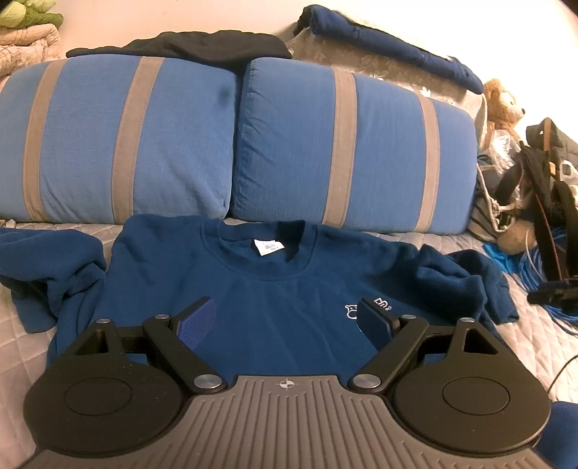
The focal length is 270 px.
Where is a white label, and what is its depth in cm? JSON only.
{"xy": [266, 246], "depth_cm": 40.2}
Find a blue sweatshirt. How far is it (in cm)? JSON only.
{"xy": [285, 318], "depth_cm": 28.7}
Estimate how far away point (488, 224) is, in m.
0.54
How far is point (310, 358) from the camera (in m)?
0.24
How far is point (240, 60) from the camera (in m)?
0.41
